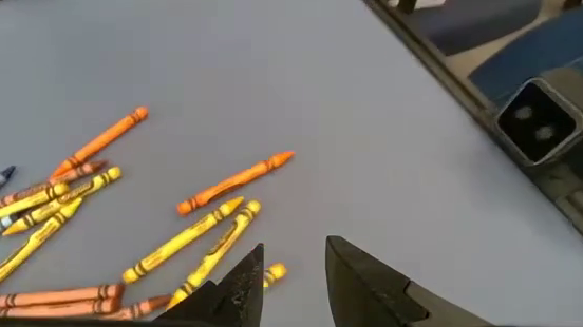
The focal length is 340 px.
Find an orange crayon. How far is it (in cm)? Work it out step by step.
Position in the image: (276, 161)
Edge pixels: (177, 211), (293, 152)
Size in the image = sqrt((293 - 177)^2 + (211 - 152)^2) = 130 px
True size ≈ 9.3 cm
Depth = focal length * true size / size in the image = 340 * 9.3 / 130 = 24.3 cm
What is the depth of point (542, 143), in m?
0.207
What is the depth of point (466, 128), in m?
0.254
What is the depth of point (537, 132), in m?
0.208
